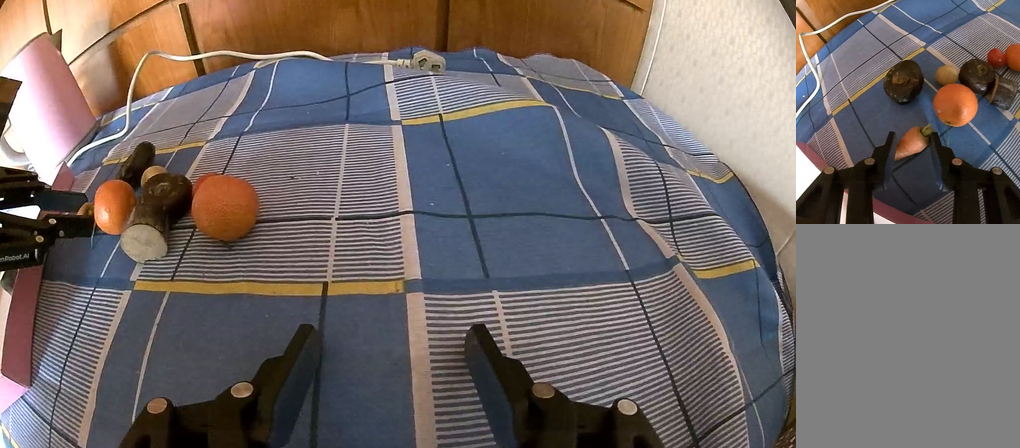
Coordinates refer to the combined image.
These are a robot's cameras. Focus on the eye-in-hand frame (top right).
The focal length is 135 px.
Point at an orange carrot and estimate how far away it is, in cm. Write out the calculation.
Pixel: (912, 142)
Endpoints: (904, 134), (921, 151)
Size in pixels = sqrt((921 - 904)**2 + (151 - 134)**2) = 24 px
Actual size ~ 2.2 cm
Distance = focal length * actual size / size in pixels = 135 * 2.2 / 24 = 12.4 cm
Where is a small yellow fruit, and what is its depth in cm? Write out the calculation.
Pixel: (946, 74)
Endpoints: (935, 77), (959, 72)
Size in pixels = sqrt((959 - 935)**2 + (77 - 72)**2) = 25 px
Actual size ~ 2.6 cm
Distance = focal length * actual size / size in pixels = 135 * 2.6 / 25 = 14.0 cm
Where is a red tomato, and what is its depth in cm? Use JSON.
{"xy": [996, 58], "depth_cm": 13.3}
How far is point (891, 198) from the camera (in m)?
0.107
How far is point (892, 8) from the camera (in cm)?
23.6
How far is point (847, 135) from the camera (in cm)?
14.8
